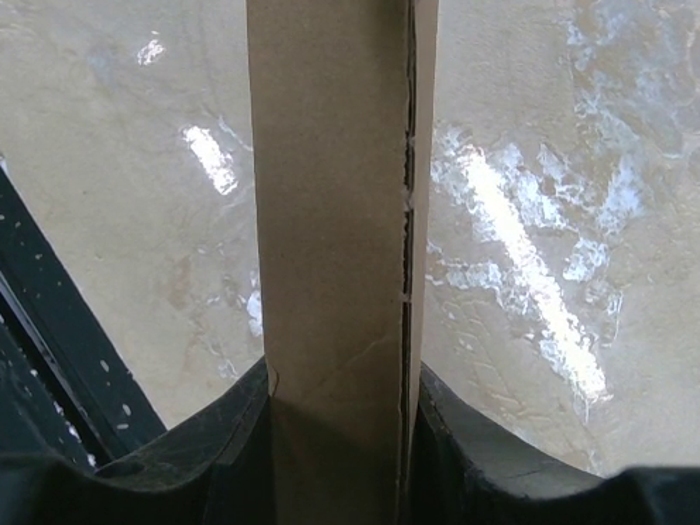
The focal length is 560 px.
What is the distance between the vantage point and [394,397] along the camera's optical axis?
0.353ft

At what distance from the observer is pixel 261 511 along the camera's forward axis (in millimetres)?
100

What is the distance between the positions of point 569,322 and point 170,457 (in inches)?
8.33

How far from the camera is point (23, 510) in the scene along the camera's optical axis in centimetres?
3.4

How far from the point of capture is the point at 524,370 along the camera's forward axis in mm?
251

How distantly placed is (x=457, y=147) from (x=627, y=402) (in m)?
0.139

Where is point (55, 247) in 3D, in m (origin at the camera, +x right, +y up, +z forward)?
(-0.142, 0.007, 0.266)

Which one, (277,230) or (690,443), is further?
(690,443)

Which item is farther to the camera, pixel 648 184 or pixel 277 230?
pixel 648 184

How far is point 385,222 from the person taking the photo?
0.100m

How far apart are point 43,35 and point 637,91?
264mm

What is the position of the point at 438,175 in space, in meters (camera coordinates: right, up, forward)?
(0.039, 0.038, 0.247)

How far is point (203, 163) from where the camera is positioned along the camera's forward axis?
0.256 meters

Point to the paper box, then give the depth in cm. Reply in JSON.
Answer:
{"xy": [330, 202], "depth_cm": 10.1}

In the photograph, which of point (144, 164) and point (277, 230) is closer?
point (277, 230)

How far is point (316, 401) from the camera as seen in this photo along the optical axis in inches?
4.35

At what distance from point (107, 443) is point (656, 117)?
298mm

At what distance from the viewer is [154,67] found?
9.99 inches
